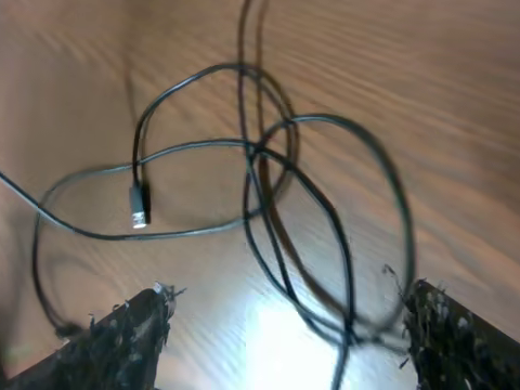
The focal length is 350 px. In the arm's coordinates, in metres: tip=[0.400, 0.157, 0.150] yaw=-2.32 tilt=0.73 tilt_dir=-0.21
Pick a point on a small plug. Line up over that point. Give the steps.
Small plug: pixel (137, 196)
Going straight down, the gripper lands at: (377, 283)
Gap right in the picture ≈ -0.221 m
Gap up in the picture ≈ 0.075 m
Picture right, in the arm's axes = (cos(yaw), sin(yaw)) = (cos(-2.32), sin(-2.32)) = (-0.681, -0.732)
Picture up, in the arm's axes = (-sin(yaw), cos(yaw)) = (0.732, -0.681)
Move = gap right · picture right + gap up · picture up = -0.221 · (-0.681, -0.732) + 0.075 · (0.732, -0.681) = (0.205, 0.111) m
Target = tip + move = (0.400, 0.157) + (0.205, 0.111) = (0.605, 0.268) m
Length of the move = √(0.205² + 0.111²) = 0.233 m
Lined up to begin with (within 0.02 m)? 0.233 ≥ 0.02, so no
